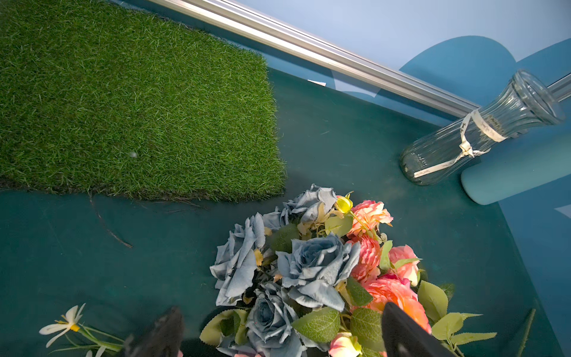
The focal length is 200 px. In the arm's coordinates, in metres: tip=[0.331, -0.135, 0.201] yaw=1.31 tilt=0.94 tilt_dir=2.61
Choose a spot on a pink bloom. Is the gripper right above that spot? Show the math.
Pink bloom: at (392, 293)
Spot straight below the gripper: (241, 297)
Offset right in the picture ~ 0.157 m
Offset up in the picture ~ 0.002 m
Picture right, in the arm's axes = (cos(yaw), sin(yaw)) = (cos(1.31), sin(1.31)) = (0.258, 0.966)
Picture up, in the arm's axes = (-sin(yaw), cos(yaw)) = (-0.966, 0.258)
Move = offset right * picture right + offset up * picture up = 0.157 * (0.258, 0.966) + 0.002 * (-0.966, 0.258) = (0.039, 0.152) m
Goal = tip + move = (0.331, -0.135) + (0.039, 0.152) = (0.370, 0.017) m
Distance to move = sqrt(0.039**2 + 0.152**2) = 0.157 m
Lined up (within 0.02 m)? 0.157 >= 0.02, so no
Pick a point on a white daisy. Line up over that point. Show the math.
White daisy: at (65, 323)
Spot straight below the gripper: (241, 297)
Offset right in the picture ~ -0.159 m
Offset up in the picture ~ -0.021 m
Picture right, in the arm's axes = (cos(yaw), sin(yaw)) = (cos(1.31), sin(1.31)) = (0.258, 0.966)
Picture up, in the arm's axes = (-sin(yaw), cos(yaw)) = (-0.966, 0.258)
Move = offset right * picture right + offset up * picture up = -0.159 * (0.258, 0.966) + (-0.021) * (-0.966, 0.258) = (-0.021, -0.159) m
Goal = tip + move = (0.331, -0.135) + (-0.021, -0.159) = (0.310, -0.294) m
Distance to move = sqrt((-0.021)**2 + (-0.159)**2) = 0.160 m
Lined up before the move (within 0.02 m)? 0.160 >= 0.02, so no
